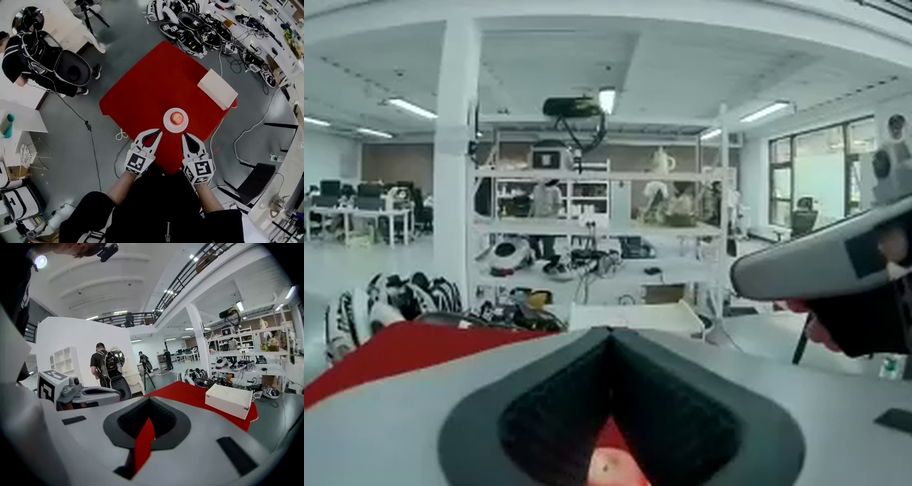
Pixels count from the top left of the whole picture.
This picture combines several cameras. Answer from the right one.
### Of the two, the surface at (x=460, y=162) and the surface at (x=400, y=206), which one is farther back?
the surface at (x=400, y=206)

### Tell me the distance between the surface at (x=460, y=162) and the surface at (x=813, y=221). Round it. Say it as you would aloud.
sixteen feet

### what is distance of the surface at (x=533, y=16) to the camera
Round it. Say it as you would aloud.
six feet

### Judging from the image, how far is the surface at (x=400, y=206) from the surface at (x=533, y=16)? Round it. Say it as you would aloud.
seventeen feet

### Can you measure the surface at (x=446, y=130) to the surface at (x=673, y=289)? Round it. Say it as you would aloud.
seven feet

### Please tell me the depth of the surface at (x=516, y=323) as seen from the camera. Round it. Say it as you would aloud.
seven feet

